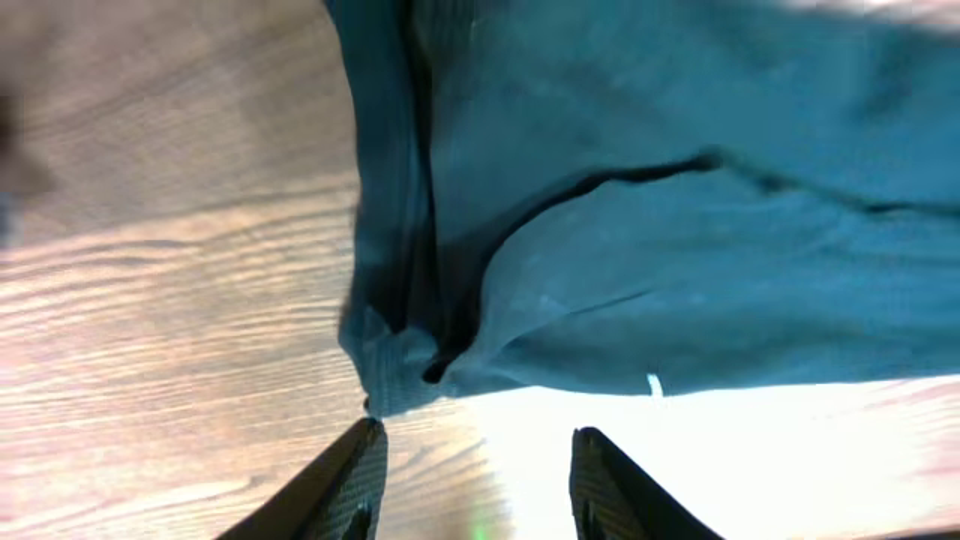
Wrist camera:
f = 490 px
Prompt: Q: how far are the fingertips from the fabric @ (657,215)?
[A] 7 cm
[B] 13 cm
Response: B

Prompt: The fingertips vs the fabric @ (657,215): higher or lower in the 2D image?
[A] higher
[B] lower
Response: B

